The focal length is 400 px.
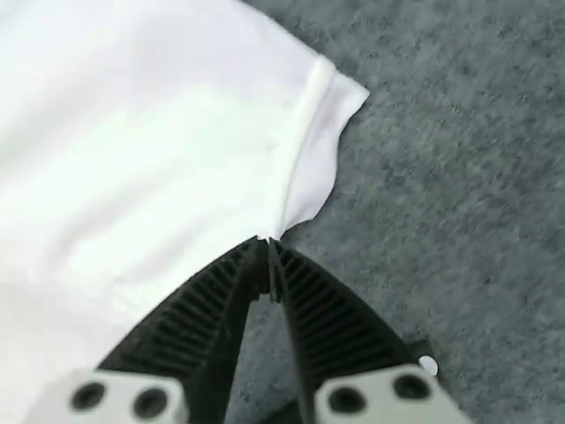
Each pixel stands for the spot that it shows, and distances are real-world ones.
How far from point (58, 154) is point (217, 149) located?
0.059 metres

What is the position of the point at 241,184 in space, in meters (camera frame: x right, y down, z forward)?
(-0.014, -0.009, 0.156)

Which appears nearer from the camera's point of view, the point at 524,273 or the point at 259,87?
the point at 259,87

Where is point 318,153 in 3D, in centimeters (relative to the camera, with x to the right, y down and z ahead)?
(1.6, -2.1, 15.8)

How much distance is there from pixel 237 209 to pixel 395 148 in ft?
0.231

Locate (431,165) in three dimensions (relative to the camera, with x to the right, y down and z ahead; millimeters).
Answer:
(65, -17, 171)

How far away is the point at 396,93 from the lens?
161mm

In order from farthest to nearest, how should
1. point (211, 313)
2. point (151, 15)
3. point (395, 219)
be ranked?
point (395, 219), point (151, 15), point (211, 313)

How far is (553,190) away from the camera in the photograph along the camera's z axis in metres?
0.181

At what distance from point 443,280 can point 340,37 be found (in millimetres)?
117

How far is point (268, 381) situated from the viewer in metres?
0.193

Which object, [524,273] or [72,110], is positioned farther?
[524,273]

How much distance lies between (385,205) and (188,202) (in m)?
0.083

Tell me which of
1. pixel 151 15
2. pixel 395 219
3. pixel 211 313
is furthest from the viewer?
pixel 395 219

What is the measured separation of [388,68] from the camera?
0.158 metres

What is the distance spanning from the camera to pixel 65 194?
154 millimetres

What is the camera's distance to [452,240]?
0.182m

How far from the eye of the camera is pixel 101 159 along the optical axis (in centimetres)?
15.3

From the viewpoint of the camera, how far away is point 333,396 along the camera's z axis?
74 mm

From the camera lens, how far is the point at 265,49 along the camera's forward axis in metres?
0.149

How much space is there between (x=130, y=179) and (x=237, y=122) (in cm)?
4.7

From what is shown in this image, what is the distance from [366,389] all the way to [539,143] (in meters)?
0.152

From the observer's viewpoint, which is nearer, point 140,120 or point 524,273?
point 140,120
